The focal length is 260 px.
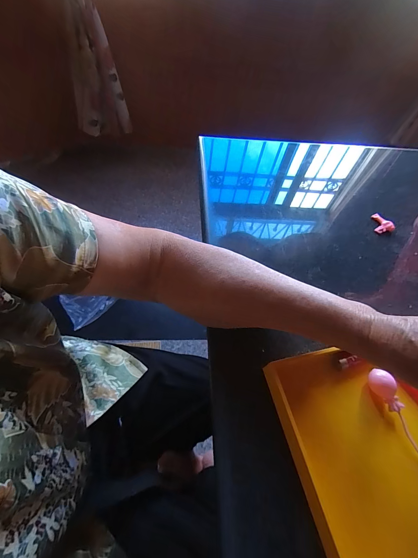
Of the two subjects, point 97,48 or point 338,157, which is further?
point 338,157

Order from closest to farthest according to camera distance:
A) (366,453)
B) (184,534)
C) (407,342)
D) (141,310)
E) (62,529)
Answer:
(407,342) < (62,529) < (366,453) < (184,534) < (141,310)

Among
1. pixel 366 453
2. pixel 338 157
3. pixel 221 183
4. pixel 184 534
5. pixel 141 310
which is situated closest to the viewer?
pixel 366 453

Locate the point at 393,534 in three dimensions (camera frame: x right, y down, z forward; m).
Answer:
(0.142, 0.194, 0.224)

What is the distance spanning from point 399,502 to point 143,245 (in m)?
0.309

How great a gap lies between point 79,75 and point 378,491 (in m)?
1.808

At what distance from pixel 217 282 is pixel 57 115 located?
1.899m

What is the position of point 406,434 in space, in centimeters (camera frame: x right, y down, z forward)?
(17.7, 13.8, 25.6)

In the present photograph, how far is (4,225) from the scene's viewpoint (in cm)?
17.0

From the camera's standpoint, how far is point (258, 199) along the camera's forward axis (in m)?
2.550

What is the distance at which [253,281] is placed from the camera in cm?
24.6

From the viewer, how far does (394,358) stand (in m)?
0.198

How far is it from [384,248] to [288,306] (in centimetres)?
24.3

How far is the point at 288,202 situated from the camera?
2515mm

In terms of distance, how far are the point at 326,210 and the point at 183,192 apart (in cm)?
142.1

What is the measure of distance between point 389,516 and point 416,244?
1.102 ft

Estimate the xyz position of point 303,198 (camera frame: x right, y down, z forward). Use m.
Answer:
(0.880, -0.789, 2.475)

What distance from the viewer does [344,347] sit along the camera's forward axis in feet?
0.726

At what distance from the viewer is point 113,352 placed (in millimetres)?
467

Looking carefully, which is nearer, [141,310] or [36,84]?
[141,310]

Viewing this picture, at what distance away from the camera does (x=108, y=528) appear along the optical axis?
0.353 m

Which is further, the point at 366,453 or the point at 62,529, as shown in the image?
the point at 366,453

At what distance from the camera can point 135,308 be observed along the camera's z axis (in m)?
1.101
